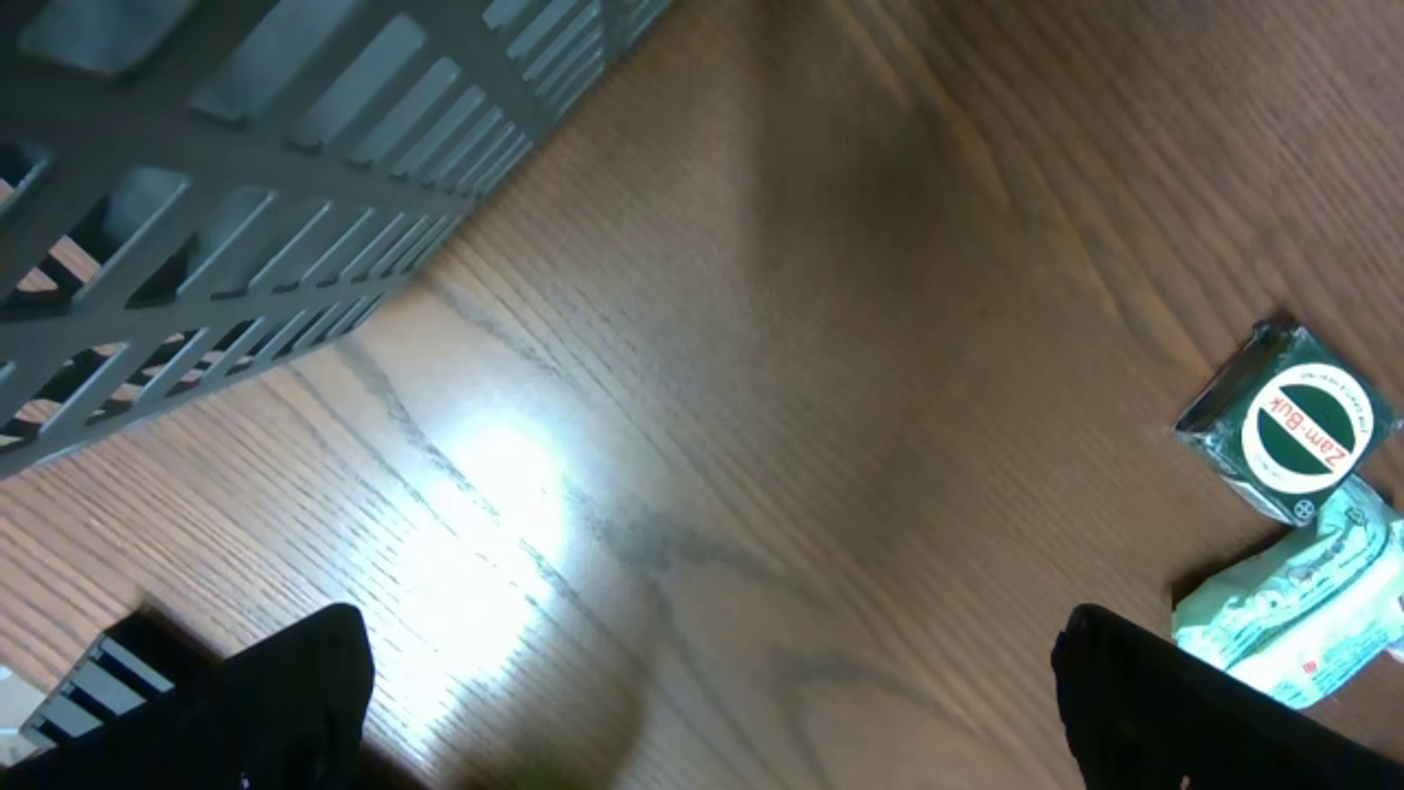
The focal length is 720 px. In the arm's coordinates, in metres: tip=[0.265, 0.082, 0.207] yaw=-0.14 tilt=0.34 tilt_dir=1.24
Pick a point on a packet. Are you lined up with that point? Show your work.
Packet: pixel (1288, 622)
Going straight down, the gripper lands at: (671, 416)
Error right in the image: about 0.264 m
Error up in the image: about -0.084 m
Image right, in the arm's axes = (cos(yaw), sin(yaw)) = (cos(-0.14), sin(-0.14)) = (0.990, -0.140)
Image up, in the arm's axes = (-sin(yaw), cos(yaw)) = (0.140, 0.990)
Move = error right * image right + error up * image up = 0.264 * (0.990, -0.140) + (-0.084) * (0.140, 0.990) = (0.250, -0.120) m
New position = tip + move = (0.265, 0.082) + (0.250, -0.120) = (0.515, -0.038) m
Distance to move = sqrt(0.250^2 + (-0.120)^2) = 0.277 m
Lined up (within 0.02 m)? 0.277 >= 0.02, so no
